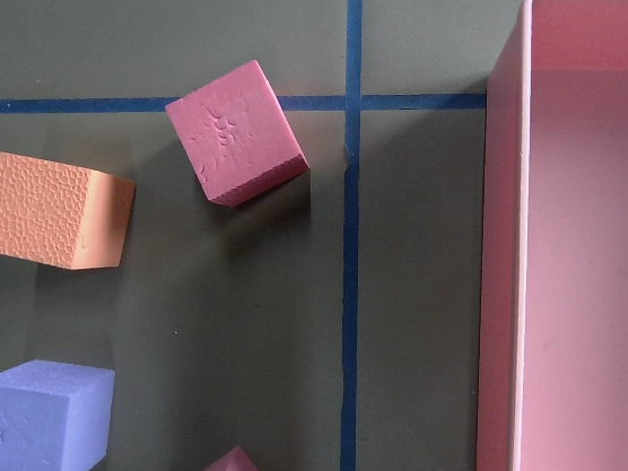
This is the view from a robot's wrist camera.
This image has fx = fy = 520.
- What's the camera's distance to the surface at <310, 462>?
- 353 millimeters
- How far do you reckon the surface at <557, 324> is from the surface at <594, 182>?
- 95 millimeters
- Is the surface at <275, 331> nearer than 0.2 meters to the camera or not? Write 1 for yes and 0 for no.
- 0
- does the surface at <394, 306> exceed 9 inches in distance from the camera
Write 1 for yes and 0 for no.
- 1
